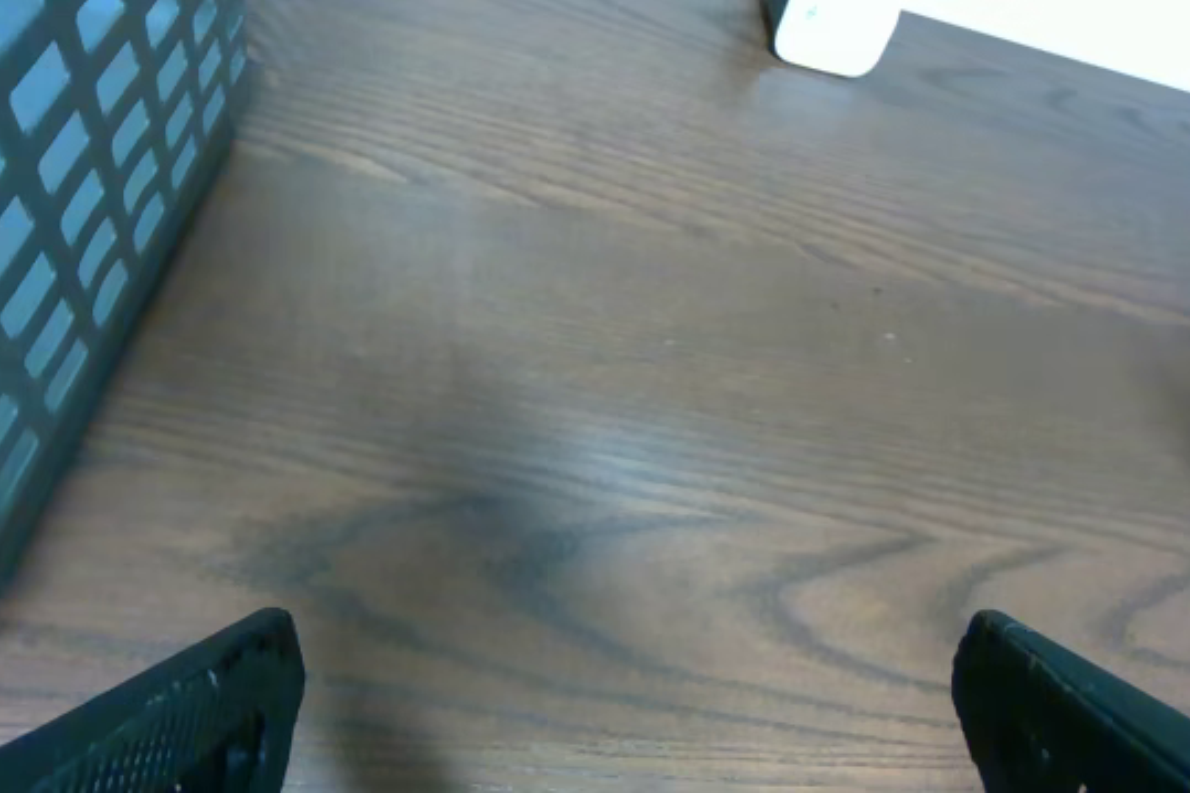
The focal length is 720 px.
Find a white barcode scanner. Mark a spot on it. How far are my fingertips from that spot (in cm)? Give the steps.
Where the fingertips would meet: pixel (615, 650), depth ≈ 9.5 cm
White barcode scanner: pixel (831, 29), depth ≈ 53.1 cm
Forward = object depth - fingertip depth = 53.1 - 9.5 = 43.6 cm
Right of the fingertips ≈ 15.6 cm
Down from the fingertips ≈ -30.7 cm
Distance = sqrt(forward^2 + right^2 + down^2) = sqrt(43.6^2 + 15.6^2 + (-30.7)^2) = 55.6 cm
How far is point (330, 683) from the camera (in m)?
0.262
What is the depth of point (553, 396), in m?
0.349
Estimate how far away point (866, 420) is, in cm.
39.5
